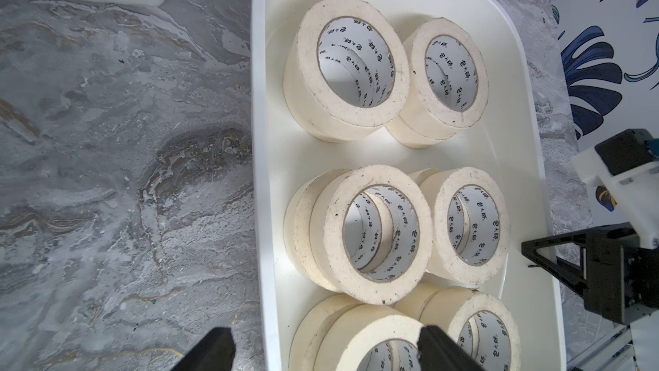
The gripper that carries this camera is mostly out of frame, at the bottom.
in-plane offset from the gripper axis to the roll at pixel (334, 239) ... 0.3 inches right, 0.9 inches down.
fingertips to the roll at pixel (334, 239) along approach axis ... 3.8 inches.
